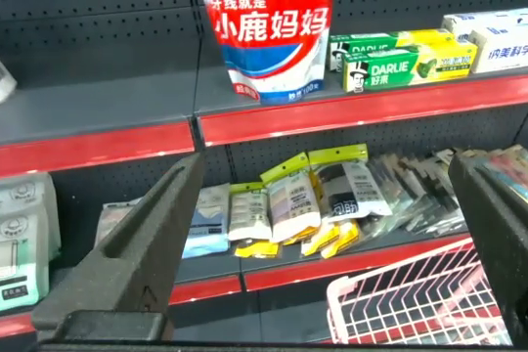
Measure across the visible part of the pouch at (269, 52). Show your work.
Actual size ~ 12.9 cm
Endpoints: (222, 52), (326, 52)
Size in the image = 326 - 222 = 104 px
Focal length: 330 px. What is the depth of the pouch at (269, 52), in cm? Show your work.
Distance from the camera = focal length * actual size / size in the image = 330 * 12.9 / 104 = 40.9 cm
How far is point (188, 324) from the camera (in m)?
1.04
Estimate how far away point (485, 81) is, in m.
0.48
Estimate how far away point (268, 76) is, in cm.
40.4
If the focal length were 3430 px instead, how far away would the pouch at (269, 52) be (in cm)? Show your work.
Distance from the camera = focal length * actual size / size in the image = 3430 * 12.9 / 104 = 425.5 cm
